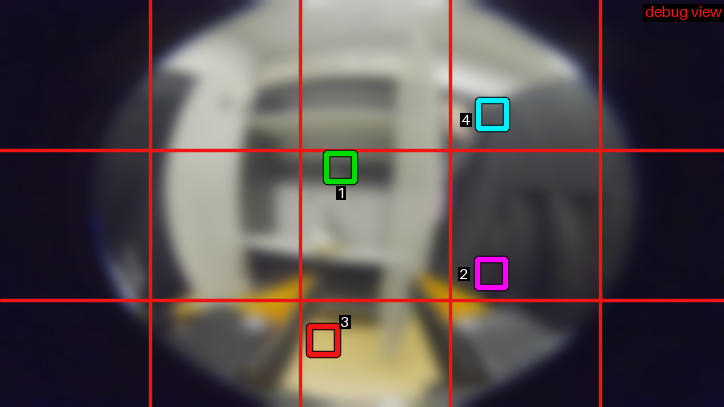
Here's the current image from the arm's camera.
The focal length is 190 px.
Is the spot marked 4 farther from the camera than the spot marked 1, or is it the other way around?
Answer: The spot marked 4
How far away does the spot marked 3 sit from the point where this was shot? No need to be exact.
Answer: 0.43m
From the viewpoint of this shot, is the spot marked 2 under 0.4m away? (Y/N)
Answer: N
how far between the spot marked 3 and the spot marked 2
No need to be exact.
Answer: 1.13m
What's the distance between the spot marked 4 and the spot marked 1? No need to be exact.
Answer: 1.14m
